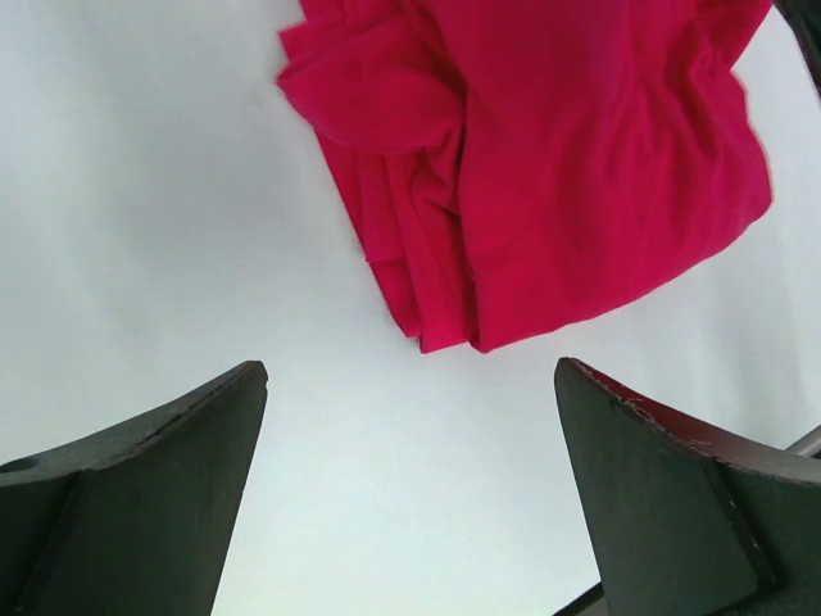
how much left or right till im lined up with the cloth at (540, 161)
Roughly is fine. 0.06 metres right
